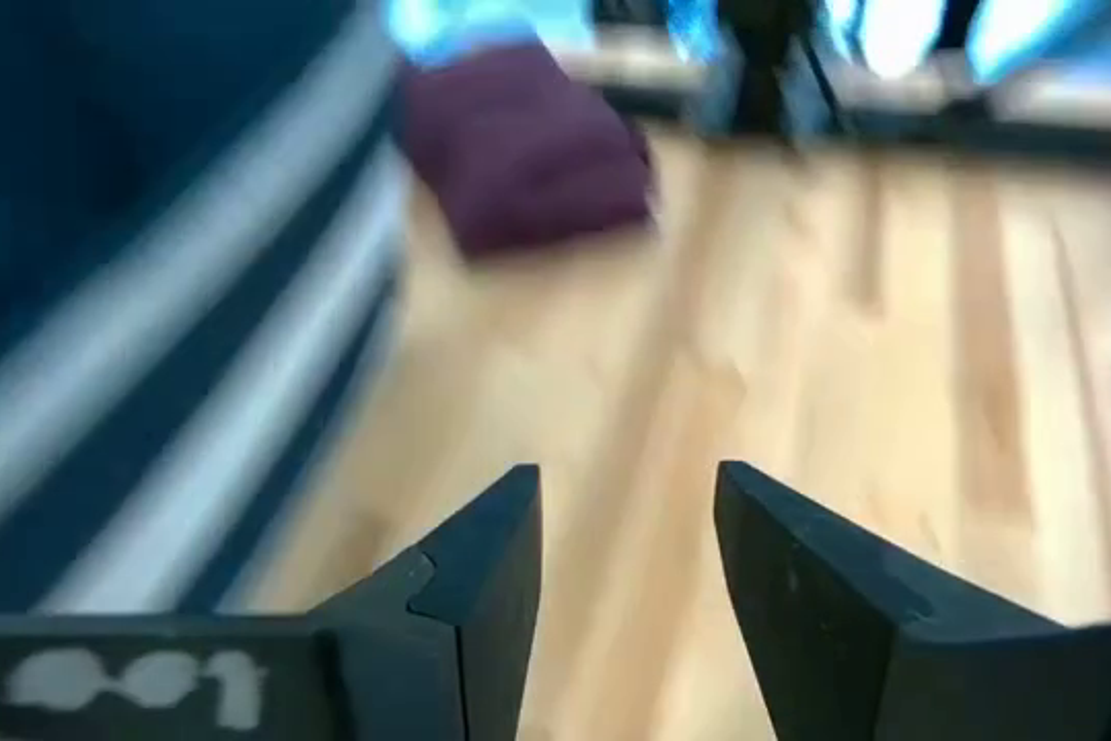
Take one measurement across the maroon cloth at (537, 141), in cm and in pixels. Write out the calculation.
Real size ~ 19.2 cm
Endpoints: (416, 170), (624, 122)
Size in pixels = sqrt((624 - 416)**2 + (170 - 122)**2) = 213 px
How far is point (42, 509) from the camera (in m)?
0.20
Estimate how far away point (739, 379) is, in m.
0.47
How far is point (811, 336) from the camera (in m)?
0.50
